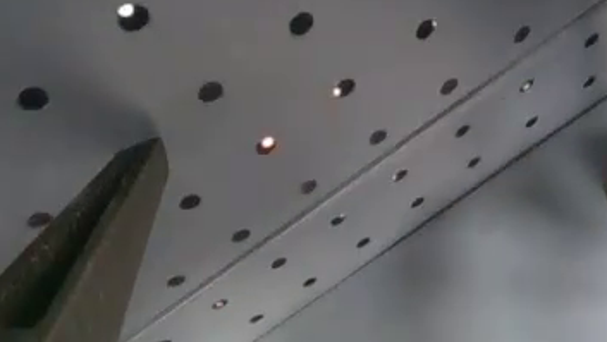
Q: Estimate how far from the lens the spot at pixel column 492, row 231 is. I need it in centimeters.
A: 20.4
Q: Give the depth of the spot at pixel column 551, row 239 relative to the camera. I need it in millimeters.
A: 194
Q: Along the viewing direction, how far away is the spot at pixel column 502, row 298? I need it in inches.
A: 7.5
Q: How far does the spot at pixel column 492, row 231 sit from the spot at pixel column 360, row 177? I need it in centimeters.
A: 6.3
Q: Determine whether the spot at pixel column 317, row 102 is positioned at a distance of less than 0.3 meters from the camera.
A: Yes.
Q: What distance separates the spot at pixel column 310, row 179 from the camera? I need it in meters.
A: 0.166
